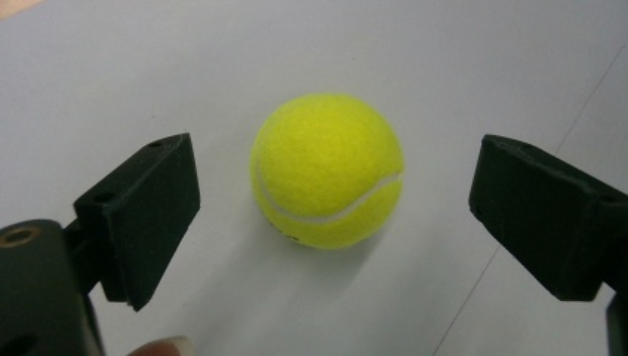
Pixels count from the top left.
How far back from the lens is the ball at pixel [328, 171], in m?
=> 0.110 metres or so.
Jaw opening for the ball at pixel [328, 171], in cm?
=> Probably around 5.8 centimetres.
